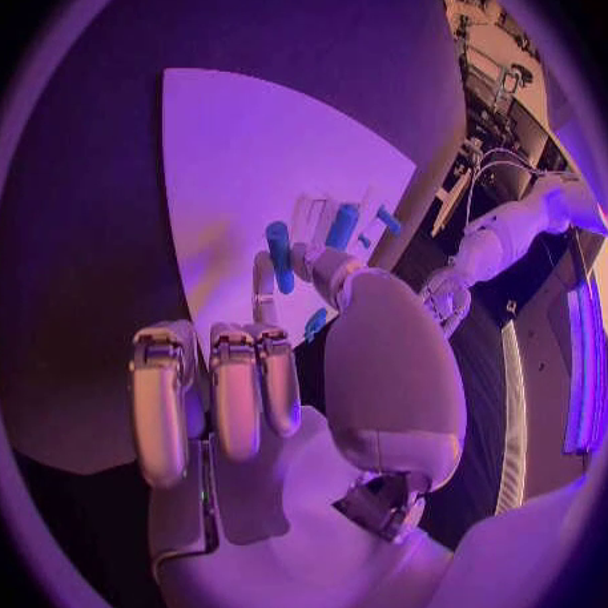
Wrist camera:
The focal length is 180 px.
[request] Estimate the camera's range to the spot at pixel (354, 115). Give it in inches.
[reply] 4.9 inches or so.
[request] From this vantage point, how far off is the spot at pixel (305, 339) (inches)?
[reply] Its depth is about 17.3 inches.
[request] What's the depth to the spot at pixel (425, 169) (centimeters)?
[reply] Maybe 30.5 centimeters.
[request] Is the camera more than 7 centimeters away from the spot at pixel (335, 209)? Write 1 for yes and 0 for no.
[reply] 1
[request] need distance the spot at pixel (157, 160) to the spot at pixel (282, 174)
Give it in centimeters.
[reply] I get 8.8 centimeters.
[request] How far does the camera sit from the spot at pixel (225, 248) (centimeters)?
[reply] The camera is 13.0 centimeters from the spot at pixel (225, 248).
